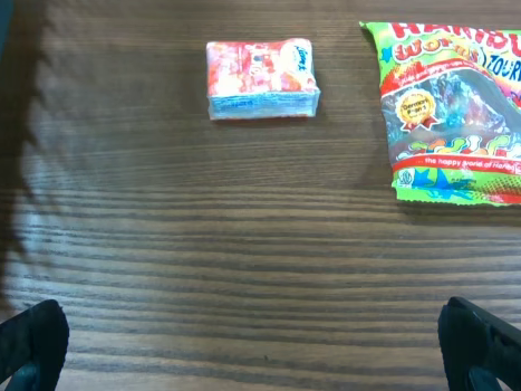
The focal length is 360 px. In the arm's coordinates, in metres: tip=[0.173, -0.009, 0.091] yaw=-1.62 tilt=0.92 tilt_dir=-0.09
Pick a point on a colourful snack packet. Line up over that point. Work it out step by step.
Colourful snack packet: pixel (481, 152)
Where the gripper would land: (244, 345)
Offset right in the picture ≈ 0.138 m
Offset up in the picture ≈ 0.104 m
Picture right, in the arm's axes = (cos(yaw), sin(yaw)) = (cos(-1.62), sin(-1.62)) = (-0.049, -0.999)
Picture up, in the arm's axes = (-sin(yaw), cos(yaw)) = (0.999, -0.049)
Move = offset right · picture right + offset up · picture up = 0.138 · (-0.049, -0.999) + 0.104 · (0.999, -0.049) = (0.097, -0.143) m
Target = tip + move = (0.173, -0.009) + (0.097, -0.143) = (0.270, -0.152) m
Length of the move = √(0.097² + (-0.143)²) = 0.173 m
Lined up already (within 0.02 m)? 0.173 ≥ 0.02, so no
